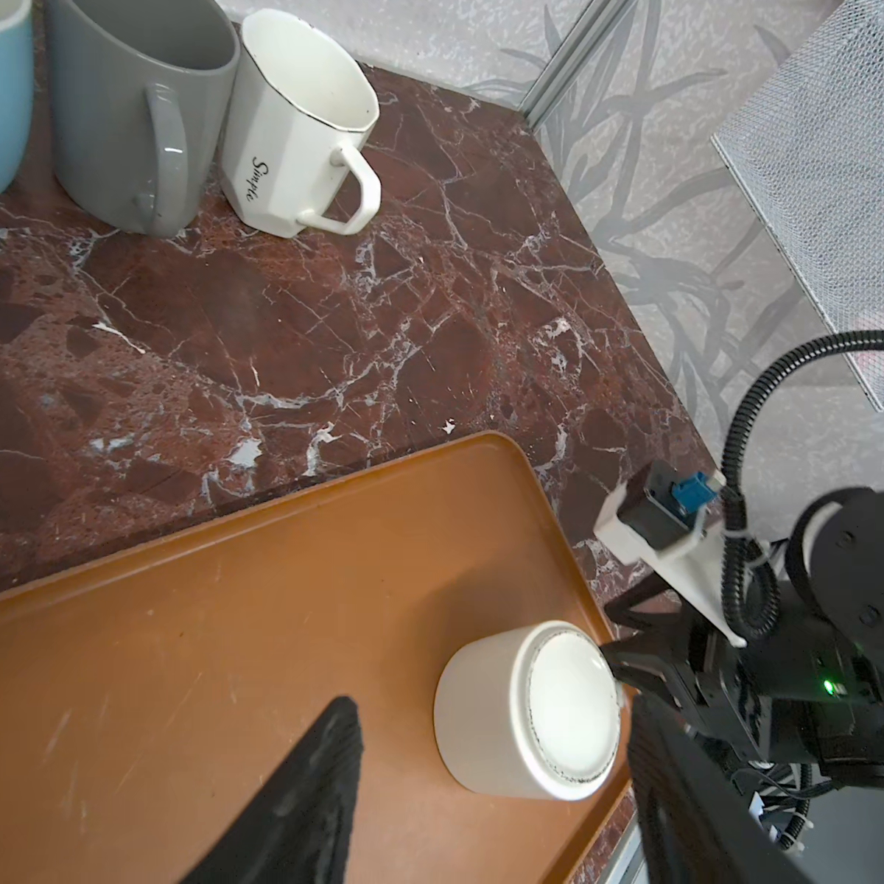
The TCP must translate sideways to align with the mug, by 1.8 centimeters right.
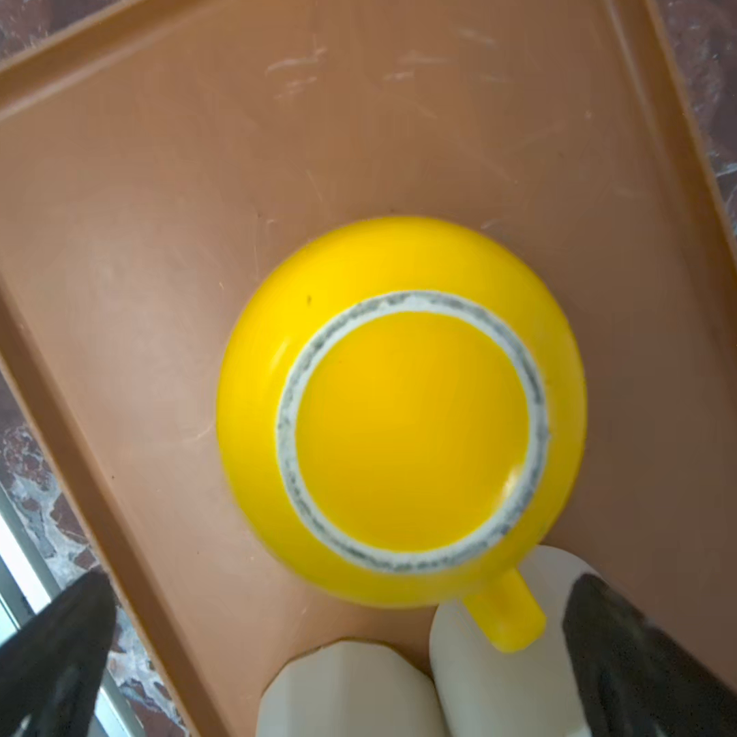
The TCP must translate sideways to align with the orange tray located at (120, 130), by 7.8 centimeters left.
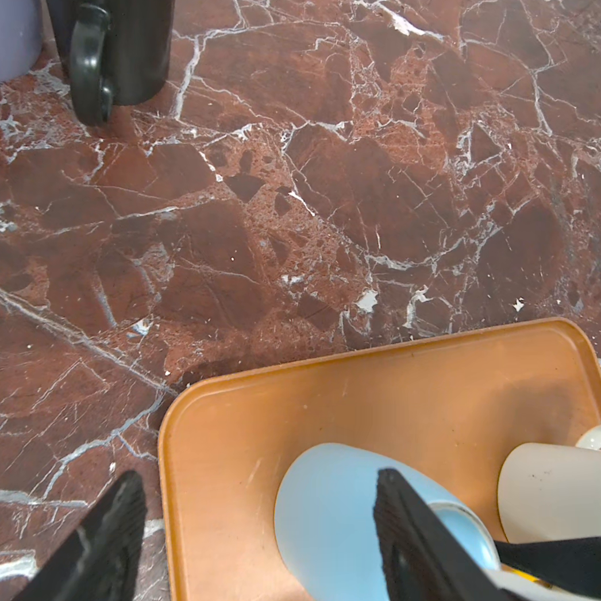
The TCP must translate sideways to align with the blue mug located at (326, 524), by 3.4 centimeters right.
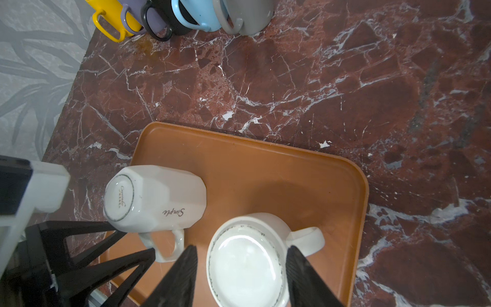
The TCP must translate sideways to align with the round mug located at (244, 263), by 0.6 centimeters right.
